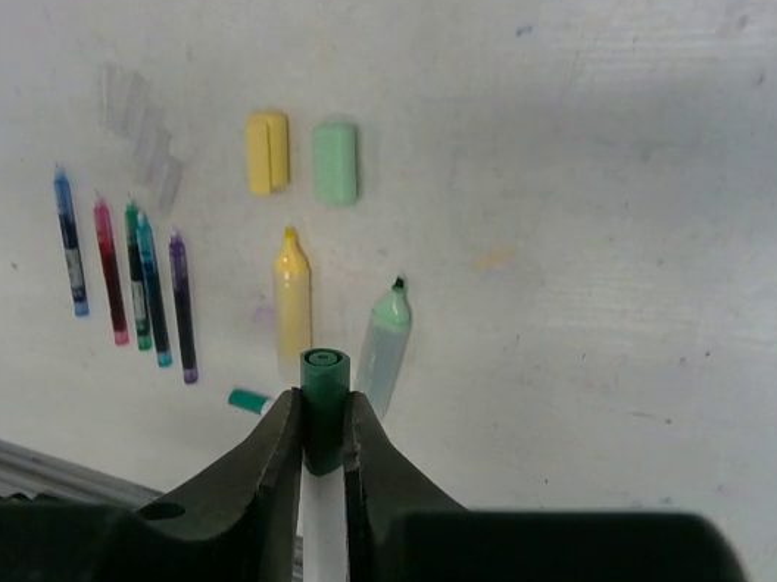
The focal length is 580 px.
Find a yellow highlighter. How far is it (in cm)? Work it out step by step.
Pixel: (292, 296)
Edge pixels: (275, 306), (311, 305)
Size in pixels = √((311 − 275)² + (306 − 305)²) = 36 px
Physical size ≈ 2.3 cm
Distance = focal length × physical size / size in pixels = 580 × 2.3 / 36 = 37.1 cm
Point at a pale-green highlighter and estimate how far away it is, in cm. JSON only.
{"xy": [384, 347], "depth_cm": 33.9}
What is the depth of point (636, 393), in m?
0.293
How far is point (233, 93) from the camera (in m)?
0.337
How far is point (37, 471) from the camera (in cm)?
63.5
